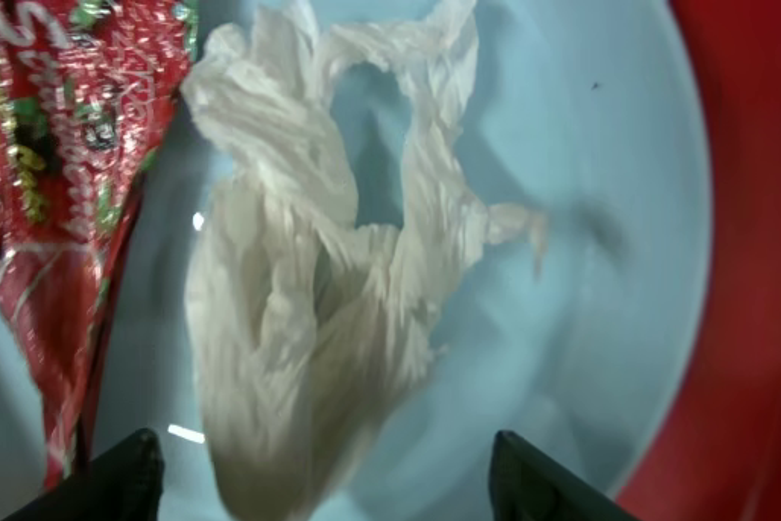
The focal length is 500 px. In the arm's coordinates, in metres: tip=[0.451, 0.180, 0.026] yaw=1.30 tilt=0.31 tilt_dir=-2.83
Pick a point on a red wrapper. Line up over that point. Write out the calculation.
Red wrapper: pixel (88, 58)
Where the gripper would land: (331, 432)
Gap right in the image ≈ -0.057 m
Gap up in the image ≈ 0.079 m
Image right, in the arm's axes = (cos(yaw), sin(yaw)) = (cos(1.30), sin(1.30)) = (0.267, 0.964)
Image up, in the arm's axes = (-sin(yaw), cos(yaw)) = (-0.964, 0.267)
Move = gap right * image right + gap up * image up = -0.057 * (0.267, 0.964) + 0.079 * (-0.964, 0.267) = (-0.091, -0.034) m
Goal = tip + move = (0.451, 0.180) + (-0.091, -0.034) = (0.360, 0.146) m
Length of the move = sqrt((-0.091)^2 + (-0.034)^2) = 0.097 m
Lined up to begin with (within 0.02 m)? 0.097 >= 0.02, so no
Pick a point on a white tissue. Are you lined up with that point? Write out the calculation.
White tissue: pixel (318, 293)
Where the gripper would land: (331, 432)
Gap right in the image ≈ -0.004 m
Gap up in the image ≈ 0.029 m
Image right, in the arm's axes = (cos(yaw), sin(yaw)) = (cos(1.30), sin(1.30)) = (0.267, 0.964)
Image up, in the arm's axes = (-sin(yaw), cos(yaw)) = (-0.964, 0.267)
Move = gap right * image right + gap up * image up = -0.004 * (0.267, 0.964) + 0.029 * (-0.964, 0.267) = (-0.029, 0.004) m
Goal = tip + move = (0.451, 0.180) + (-0.029, 0.004) = (0.422, 0.184) m
Length of the move = sqrt((-0.029)^2 + 0.004^2) = 0.029 m
Lined up (within 0.02 m)? 0.029 >= 0.02, so no
